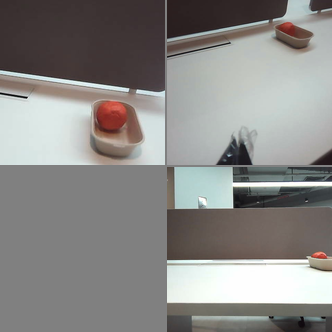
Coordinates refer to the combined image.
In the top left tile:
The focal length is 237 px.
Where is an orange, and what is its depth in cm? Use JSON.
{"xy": [110, 115], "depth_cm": 56.5}
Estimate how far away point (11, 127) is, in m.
0.607
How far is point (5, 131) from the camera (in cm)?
59.2
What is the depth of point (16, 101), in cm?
71.8
